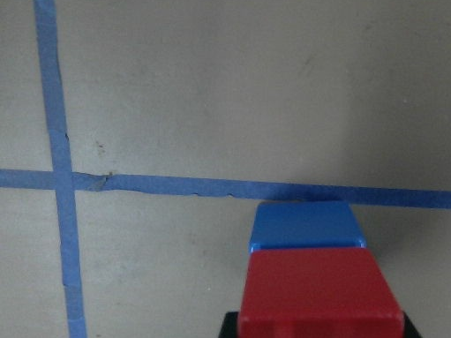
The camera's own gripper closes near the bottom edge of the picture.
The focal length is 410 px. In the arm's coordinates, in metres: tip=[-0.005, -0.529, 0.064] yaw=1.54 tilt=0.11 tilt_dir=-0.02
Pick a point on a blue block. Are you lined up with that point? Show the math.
Blue block: at (316, 224)
Going straight down, the gripper lands at: (314, 333)
Gap right in the image ~ 0.004 m
Gap up in the image ~ 0.033 m
Image right, in the arm's axes = (cos(yaw), sin(yaw)) = (cos(1.54), sin(1.54)) = (0.031, 1.000)
Image up, in the arm's axes = (-sin(yaw), cos(yaw)) = (-1.000, 0.031)
Move = gap right * image right + gap up * image up = 0.004 * (0.031, 1.000) + 0.033 * (-1.000, 0.031) = (-0.033, 0.005) m
New position = tip + move = (-0.005, -0.529) + (-0.033, 0.005) = (-0.038, -0.524) m
Length of the move = sqrt((-0.033)**2 + 0.005**2) = 0.033 m
Lined up (within 0.02 m)? 0.033 >= 0.02, so no
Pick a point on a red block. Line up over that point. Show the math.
Red block: at (320, 324)
Going straight down, the gripper lands at: (314, 333)
Gap right in the image ~ 0.000 m
Gap up in the image ~ 0.024 m
Image right, in the arm's axes = (cos(yaw), sin(yaw)) = (cos(1.54), sin(1.54)) = (0.031, 1.000)
Image up, in the arm's axes = (-sin(yaw), cos(yaw)) = (-1.000, 0.031)
Move = gap right * image right + gap up * image up = 0.000 * (0.031, 1.000) + 0.024 * (-1.000, 0.031) = (-0.024, 0.001) m
New position = tip + move = (-0.005, -0.529) + (-0.024, 0.001) = (-0.029, -0.528) m
Length of the move = sqrt((-0.024)**2 + 0.001**2) = 0.024 m
Already lined up (within 0.02 m)? 0.024 >= 0.02, so no
